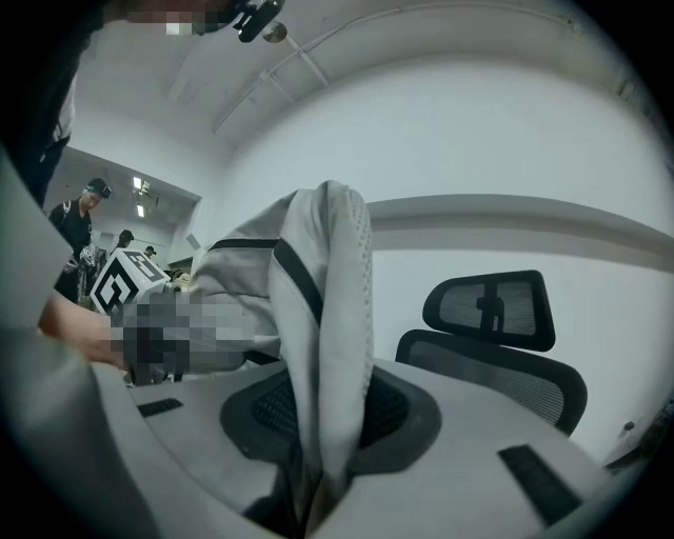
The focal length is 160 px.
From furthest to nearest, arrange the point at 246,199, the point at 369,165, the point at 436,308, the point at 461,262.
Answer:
the point at 246,199 > the point at 369,165 > the point at 461,262 > the point at 436,308

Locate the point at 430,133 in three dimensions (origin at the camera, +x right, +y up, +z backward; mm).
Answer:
(385, 571, -480)

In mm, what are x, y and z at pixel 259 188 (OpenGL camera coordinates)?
(-563, 591, -1011)

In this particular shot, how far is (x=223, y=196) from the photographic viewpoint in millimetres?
1416

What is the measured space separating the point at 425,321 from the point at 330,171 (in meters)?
0.76

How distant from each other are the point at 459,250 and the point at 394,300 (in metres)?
0.32

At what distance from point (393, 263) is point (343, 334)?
607 millimetres

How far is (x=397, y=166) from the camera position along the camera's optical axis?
530 millimetres

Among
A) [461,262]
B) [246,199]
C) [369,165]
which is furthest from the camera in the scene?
[246,199]

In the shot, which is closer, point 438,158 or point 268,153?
point 438,158

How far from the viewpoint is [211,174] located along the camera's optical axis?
1.44m

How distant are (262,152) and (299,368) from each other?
168.0cm

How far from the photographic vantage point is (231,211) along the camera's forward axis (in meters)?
1.21

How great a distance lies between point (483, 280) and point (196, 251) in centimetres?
241.3

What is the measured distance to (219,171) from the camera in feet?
4.98

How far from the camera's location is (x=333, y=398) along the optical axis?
0.206 ft

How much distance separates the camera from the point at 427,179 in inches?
18.34

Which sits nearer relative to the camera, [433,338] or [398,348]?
[433,338]

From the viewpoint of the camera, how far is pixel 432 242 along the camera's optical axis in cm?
56.6

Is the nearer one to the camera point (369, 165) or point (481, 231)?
point (481, 231)

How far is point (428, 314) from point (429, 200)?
0.38 meters

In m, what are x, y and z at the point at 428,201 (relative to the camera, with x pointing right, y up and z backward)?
(0.318, 0.242, -0.488)

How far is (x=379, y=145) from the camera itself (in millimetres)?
589
